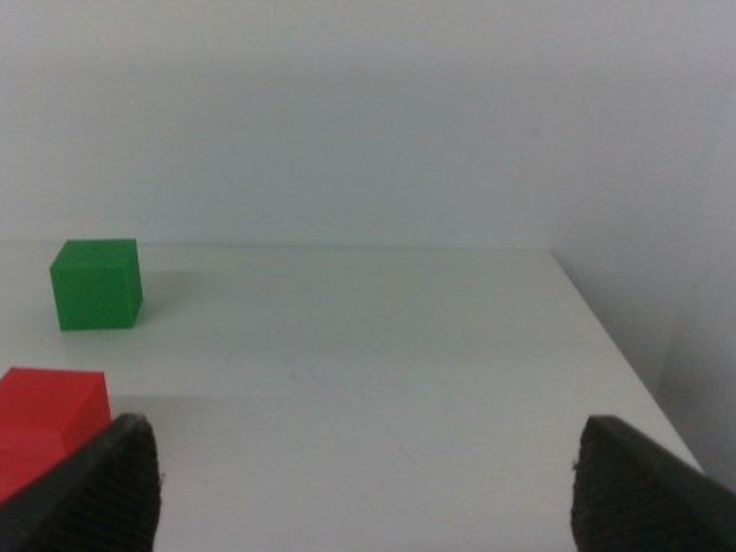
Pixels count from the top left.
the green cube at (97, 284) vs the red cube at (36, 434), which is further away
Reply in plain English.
In this photo, of the green cube at (97, 284) and the red cube at (36, 434), the more distant one is the green cube.
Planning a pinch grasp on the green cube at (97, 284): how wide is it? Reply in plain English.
The width across the green cube at (97, 284) works out to 62 mm.
